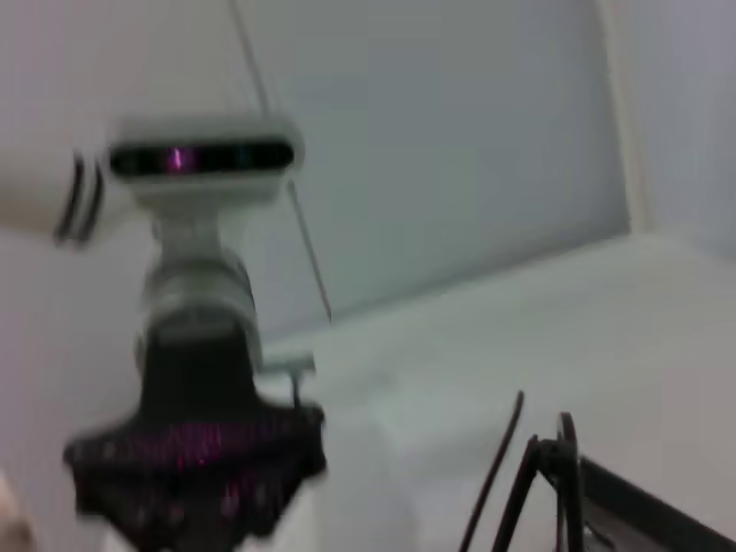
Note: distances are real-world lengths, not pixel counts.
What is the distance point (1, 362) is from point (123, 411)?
0.128 meters

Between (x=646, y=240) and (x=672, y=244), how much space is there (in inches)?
1.72

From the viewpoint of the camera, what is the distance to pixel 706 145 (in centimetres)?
66.2

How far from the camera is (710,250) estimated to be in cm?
71.9

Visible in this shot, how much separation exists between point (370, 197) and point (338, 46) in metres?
0.155

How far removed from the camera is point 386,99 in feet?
2.350

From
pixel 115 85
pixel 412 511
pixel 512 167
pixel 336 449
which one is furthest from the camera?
pixel 512 167

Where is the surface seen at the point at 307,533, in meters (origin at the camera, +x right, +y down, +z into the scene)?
(-0.046, 0.173, 0.476)

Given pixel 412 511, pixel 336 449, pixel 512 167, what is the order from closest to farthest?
1. pixel 412 511
2. pixel 336 449
3. pixel 512 167

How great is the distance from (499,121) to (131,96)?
14.77 inches

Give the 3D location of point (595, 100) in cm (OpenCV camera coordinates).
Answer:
(24.2, -19.7, 77.6)

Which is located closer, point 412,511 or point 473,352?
point 412,511

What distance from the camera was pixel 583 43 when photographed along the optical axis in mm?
753

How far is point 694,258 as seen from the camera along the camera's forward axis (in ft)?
2.465

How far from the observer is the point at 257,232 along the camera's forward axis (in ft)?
2.384

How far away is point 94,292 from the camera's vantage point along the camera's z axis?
707mm

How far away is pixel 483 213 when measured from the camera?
0.785 meters

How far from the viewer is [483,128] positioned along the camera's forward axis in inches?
29.63

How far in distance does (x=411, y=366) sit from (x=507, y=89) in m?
0.314

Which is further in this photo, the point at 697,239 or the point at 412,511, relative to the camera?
the point at 697,239

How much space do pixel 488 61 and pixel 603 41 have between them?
13.1 cm

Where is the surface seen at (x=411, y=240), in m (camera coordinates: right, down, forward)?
(0.039, -0.042, 0.773)

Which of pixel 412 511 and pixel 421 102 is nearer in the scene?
pixel 412 511
